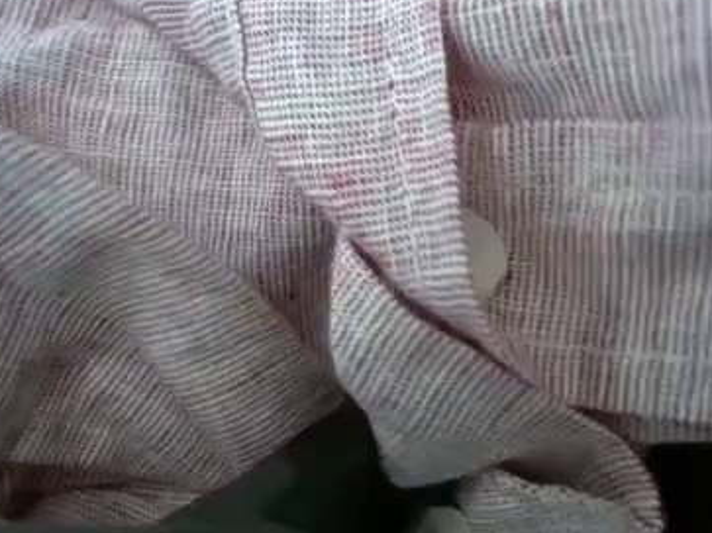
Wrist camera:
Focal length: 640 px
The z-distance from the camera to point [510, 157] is 3 in.
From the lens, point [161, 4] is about 3 in away.
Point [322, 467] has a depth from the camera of 3 in.
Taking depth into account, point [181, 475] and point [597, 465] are 2 in apart.
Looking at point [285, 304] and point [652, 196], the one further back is point [285, 304].
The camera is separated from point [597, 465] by 3 in.
